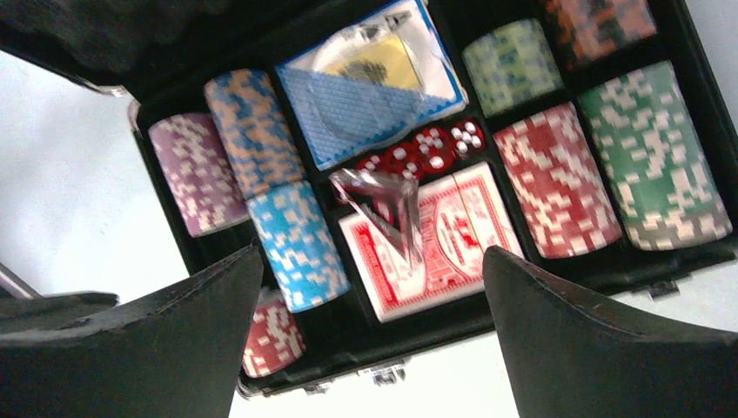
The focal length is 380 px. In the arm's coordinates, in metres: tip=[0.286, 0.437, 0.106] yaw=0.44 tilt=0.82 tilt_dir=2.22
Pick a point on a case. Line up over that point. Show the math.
Case: at (247, 37)
Where the gripper would land: (395, 232)
Error right in the image ≈ -0.081 m
Error up in the image ≈ 0.109 m
Image right, in the arm's axes = (cos(yaw), sin(yaw)) = (cos(0.44), sin(0.44)) = (0.905, 0.426)
Image up, in the arm's axes = (-sin(yaw), cos(yaw)) = (-0.426, 0.905)
Move = error right · image right + error up · image up = -0.081 · (0.905, 0.426) + 0.109 · (-0.426, 0.905) = (-0.120, 0.064) m
New position = tip + move = (0.286, 0.437) + (-0.120, 0.064) = (0.166, 0.501) m
Length of the move = √((-0.120)² + 0.064²) = 0.136 m
Lined up to begin with (within 0.02 m)? 0.136 ≥ 0.02, so no
